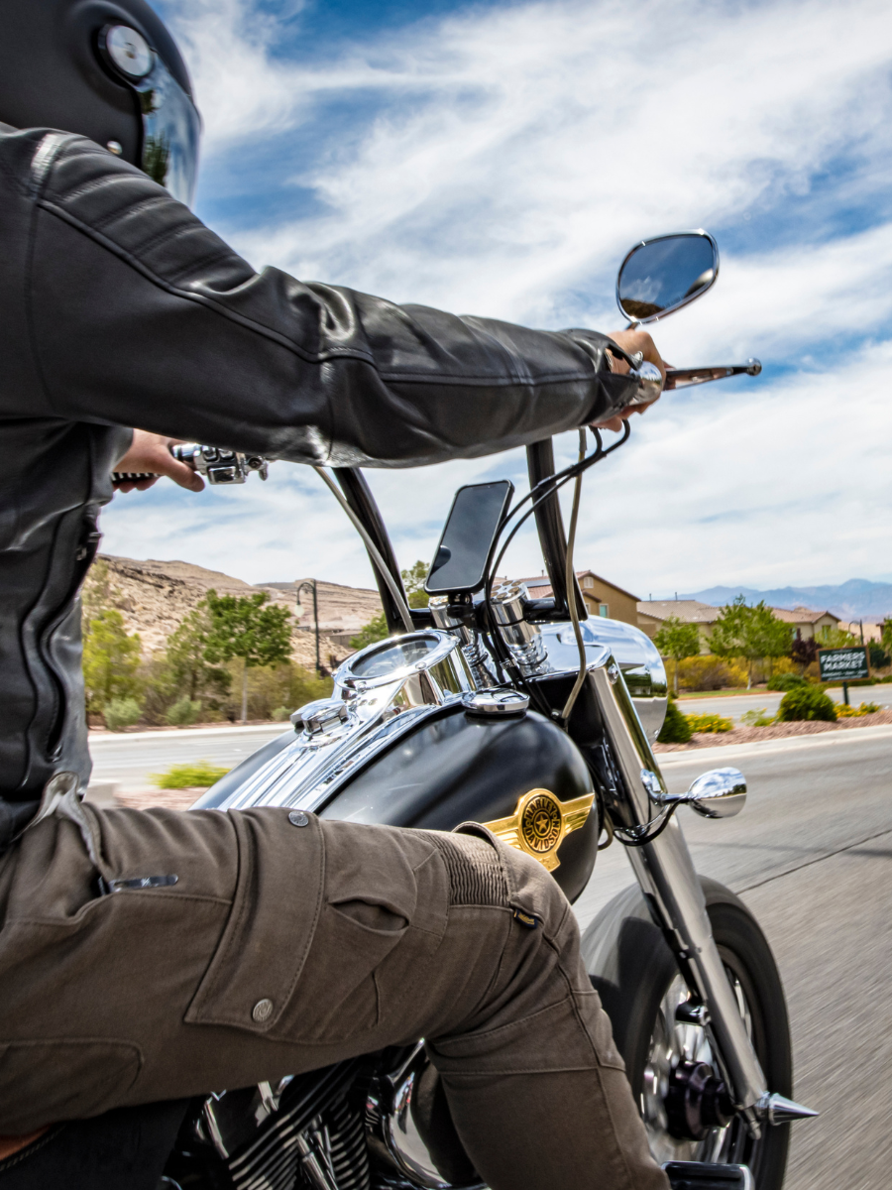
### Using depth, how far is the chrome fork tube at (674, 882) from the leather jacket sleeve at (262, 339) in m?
The leather jacket sleeve at (262, 339) lies at a distance from the chrome fork tube at (674, 882) of about 0.96 m.

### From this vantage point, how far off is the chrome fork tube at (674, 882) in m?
The estimated depth of the chrome fork tube at (674, 882) from the camera is 1.68 m.

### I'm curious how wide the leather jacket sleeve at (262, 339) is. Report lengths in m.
The estimated width of the leather jacket sleeve at (262, 339) is 0.15 m.

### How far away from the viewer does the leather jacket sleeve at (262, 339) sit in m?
From where the picture was taken, the leather jacket sleeve at (262, 339) is about 1.07 m away.

